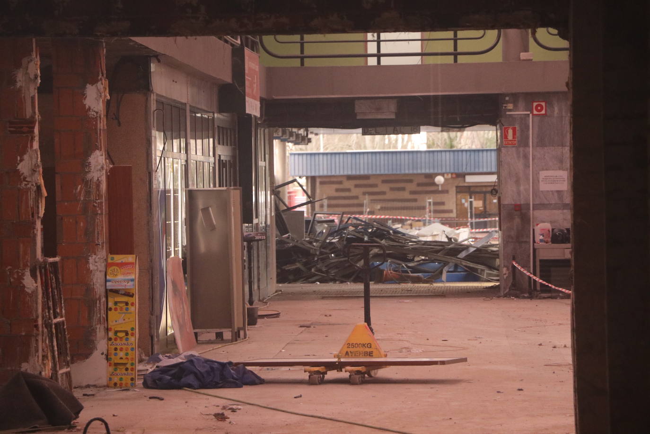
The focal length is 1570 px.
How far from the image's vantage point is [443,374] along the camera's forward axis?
1591 centimetres

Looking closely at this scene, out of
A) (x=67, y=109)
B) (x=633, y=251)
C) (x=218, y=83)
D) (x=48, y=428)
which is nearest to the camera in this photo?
(x=633, y=251)

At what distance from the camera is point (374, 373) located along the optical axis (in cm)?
1565

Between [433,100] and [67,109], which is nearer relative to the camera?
[67,109]

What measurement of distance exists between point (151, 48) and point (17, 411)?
6195 millimetres

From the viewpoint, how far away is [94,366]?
14986mm

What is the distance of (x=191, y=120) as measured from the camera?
22.0 meters

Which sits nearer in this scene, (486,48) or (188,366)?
(188,366)

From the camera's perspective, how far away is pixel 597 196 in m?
9.26

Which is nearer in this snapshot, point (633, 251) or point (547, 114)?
point (633, 251)

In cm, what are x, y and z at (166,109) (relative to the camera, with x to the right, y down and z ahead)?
(-200, -135, 1970)

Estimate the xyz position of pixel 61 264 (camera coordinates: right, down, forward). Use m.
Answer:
(-2.51, 0.45, 14.95)

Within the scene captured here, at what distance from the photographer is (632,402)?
9.06 meters

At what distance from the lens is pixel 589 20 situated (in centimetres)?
916

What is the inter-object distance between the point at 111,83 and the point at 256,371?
12.4ft

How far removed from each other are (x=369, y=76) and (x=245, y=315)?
8.84 metres

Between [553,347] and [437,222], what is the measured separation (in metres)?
42.5

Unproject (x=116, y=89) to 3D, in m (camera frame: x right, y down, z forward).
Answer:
(-2.39, -1.45, 17.90)

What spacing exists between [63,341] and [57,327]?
15cm

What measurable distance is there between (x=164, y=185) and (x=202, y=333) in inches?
114

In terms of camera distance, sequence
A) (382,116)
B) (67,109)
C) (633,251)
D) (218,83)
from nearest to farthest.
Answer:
(633,251), (67,109), (218,83), (382,116)

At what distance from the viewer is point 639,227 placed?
9139 millimetres

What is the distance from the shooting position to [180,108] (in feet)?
68.4
